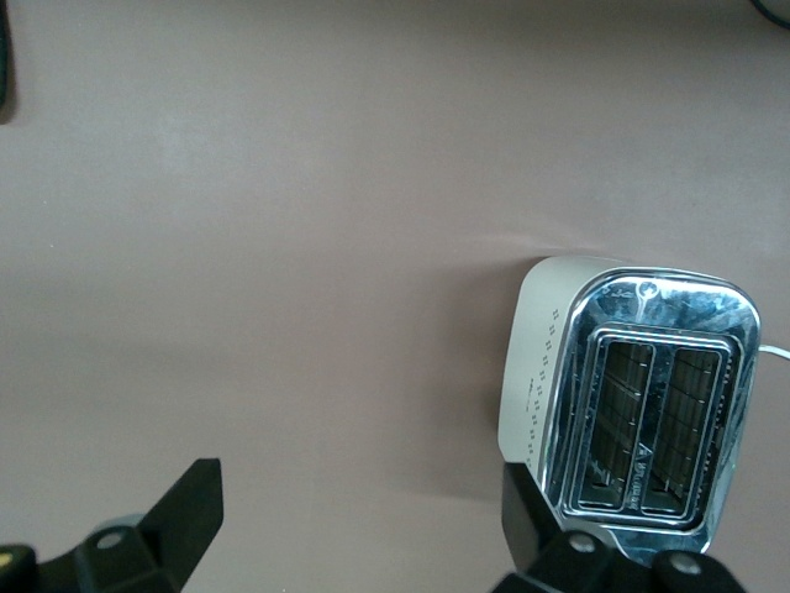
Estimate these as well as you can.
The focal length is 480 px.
Along the tool's pointing axis, how far past the tip is the toaster at (628,394)? (in inches) Answer: 8.3 in
For alignment with the toaster at (628,394), what lateral step should the arm take? (in inches) Answer: 7.8 in right
